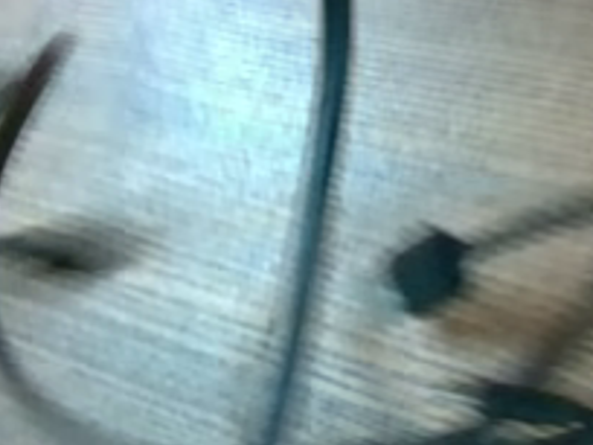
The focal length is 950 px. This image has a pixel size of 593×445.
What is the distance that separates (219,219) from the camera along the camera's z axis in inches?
9.54

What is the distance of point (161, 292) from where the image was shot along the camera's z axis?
247 mm

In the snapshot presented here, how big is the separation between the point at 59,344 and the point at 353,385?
87 millimetres

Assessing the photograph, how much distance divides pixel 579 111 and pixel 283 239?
76 millimetres

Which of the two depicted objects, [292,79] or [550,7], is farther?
[292,79]

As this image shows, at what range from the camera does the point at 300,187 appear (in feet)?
0.77

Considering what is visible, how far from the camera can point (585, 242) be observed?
19.9 centimetres

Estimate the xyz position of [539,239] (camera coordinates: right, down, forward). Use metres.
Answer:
(0.053, 0.004, 0.203)

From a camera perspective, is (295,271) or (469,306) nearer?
(469,306)

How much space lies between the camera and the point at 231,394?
0.759 feet

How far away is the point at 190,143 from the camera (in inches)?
9.88

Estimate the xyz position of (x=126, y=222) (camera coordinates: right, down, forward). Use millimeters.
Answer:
(-44, 1, 256)

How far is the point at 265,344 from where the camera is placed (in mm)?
230

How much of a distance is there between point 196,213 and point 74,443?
0.07 m

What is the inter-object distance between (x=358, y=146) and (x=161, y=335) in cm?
7.0

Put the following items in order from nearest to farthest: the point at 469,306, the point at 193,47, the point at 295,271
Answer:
the point at 469,306 < the point at 295,271 < the point at 193,47

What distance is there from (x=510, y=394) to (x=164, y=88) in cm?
12.3

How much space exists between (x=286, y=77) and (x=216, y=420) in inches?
3.42

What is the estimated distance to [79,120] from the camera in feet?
0.89

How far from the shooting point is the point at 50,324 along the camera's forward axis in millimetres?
261

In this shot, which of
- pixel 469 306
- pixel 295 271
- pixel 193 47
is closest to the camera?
pixel 469 306

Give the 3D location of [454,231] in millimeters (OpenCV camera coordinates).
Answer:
(36, 2, 213)
